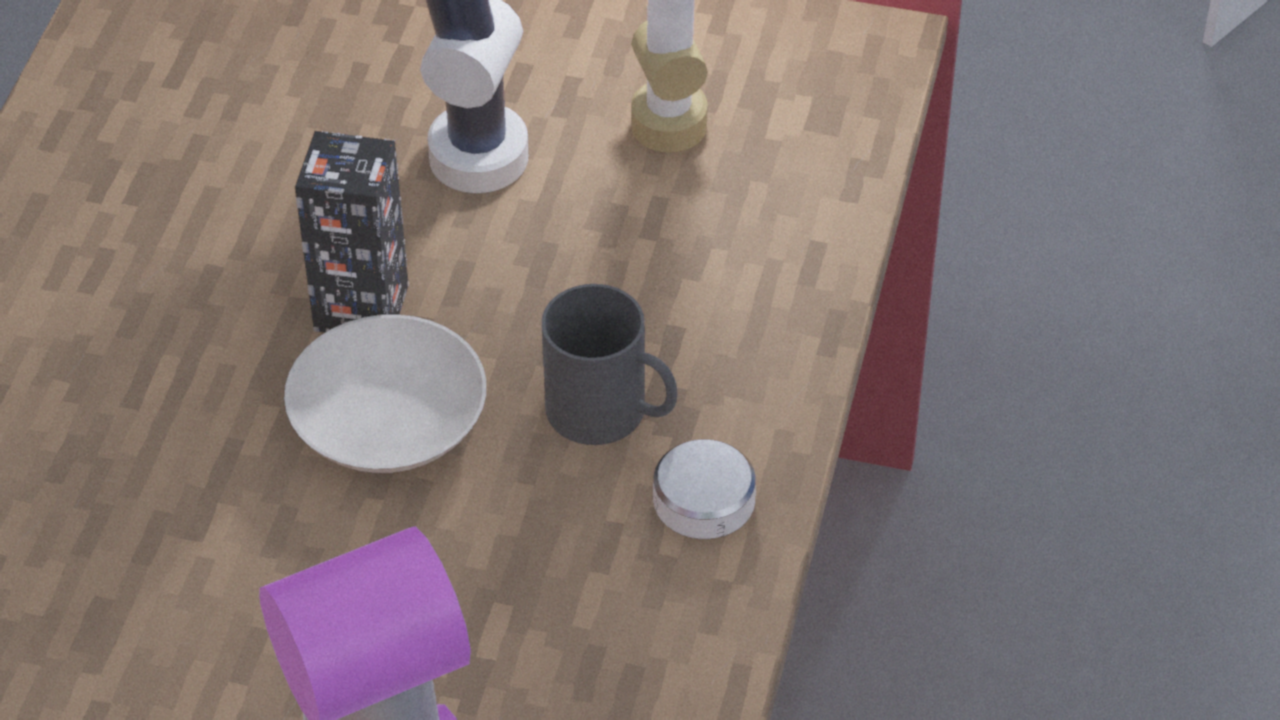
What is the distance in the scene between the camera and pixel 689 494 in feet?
7.91

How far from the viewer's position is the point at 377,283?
2.51 m

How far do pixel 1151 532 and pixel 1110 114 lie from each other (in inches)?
26.59

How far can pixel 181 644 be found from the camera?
235.6 centimetres

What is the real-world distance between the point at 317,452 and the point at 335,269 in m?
0.17

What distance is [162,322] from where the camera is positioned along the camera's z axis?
2.58m

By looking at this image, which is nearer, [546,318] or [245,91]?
[546,318]

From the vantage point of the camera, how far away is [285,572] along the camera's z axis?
240.3 centimetres

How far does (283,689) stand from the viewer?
91.63 inches

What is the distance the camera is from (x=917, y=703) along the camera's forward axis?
3.16 metres

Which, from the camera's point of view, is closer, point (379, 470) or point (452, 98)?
point (379, 470)

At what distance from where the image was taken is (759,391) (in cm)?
252.9

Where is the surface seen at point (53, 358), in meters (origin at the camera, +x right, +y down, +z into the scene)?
(-0.513, -0.001, 2.557)

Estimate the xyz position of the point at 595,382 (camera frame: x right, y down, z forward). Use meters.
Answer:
(-0.037, 0.019, 2.428)

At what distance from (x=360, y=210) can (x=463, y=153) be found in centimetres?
24.5

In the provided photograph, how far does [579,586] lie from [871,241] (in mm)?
465

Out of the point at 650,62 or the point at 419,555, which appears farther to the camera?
the point at 650,62

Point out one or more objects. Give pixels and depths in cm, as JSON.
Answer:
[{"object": "mug", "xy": [605, 382], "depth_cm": 243.0}, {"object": "can", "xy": [704, 489], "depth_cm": 241.4}]
